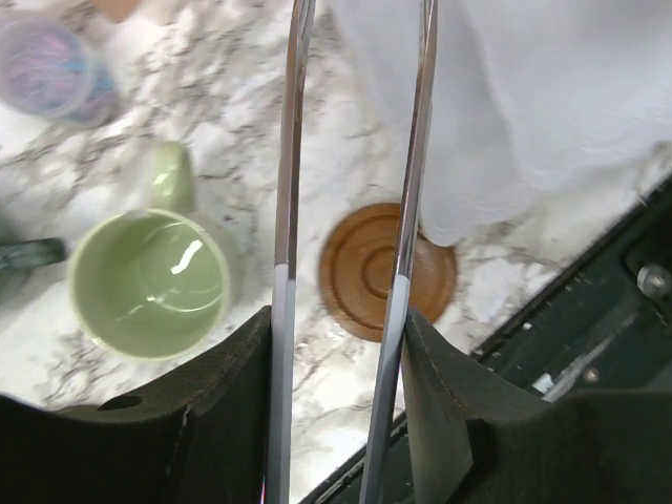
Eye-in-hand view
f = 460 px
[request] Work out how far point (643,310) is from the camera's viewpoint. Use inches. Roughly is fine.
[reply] about 15in
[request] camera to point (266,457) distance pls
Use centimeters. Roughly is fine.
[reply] about 12cm
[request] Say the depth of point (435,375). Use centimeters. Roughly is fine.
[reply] about 9cm
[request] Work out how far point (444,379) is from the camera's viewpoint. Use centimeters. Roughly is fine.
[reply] about 8cm
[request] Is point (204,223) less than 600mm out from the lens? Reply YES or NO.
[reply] YES
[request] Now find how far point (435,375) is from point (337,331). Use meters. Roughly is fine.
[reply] about 0.28m
